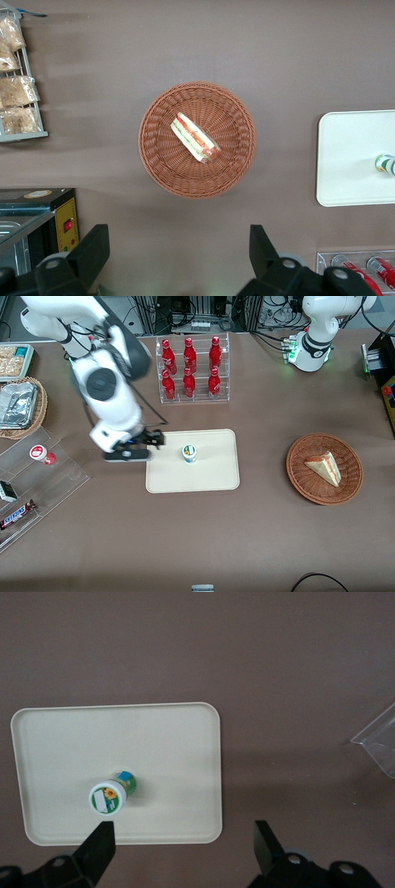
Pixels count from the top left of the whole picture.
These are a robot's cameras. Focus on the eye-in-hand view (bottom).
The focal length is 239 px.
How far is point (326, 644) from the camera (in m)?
0.414
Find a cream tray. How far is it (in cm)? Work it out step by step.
Location: (172, 734)
Edge pixels: (18, 779), (221, 772)
Apparent size = sqrt((221 - 18)**2 + (779 - 772)**2) = 203 px
Actual size ~ 38.9 cm
Distance from the camera = focal length * actual size / apparent size = 239 * 38.9 / 203 = 45.8 cm
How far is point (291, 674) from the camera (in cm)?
42.2
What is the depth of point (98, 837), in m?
0.117
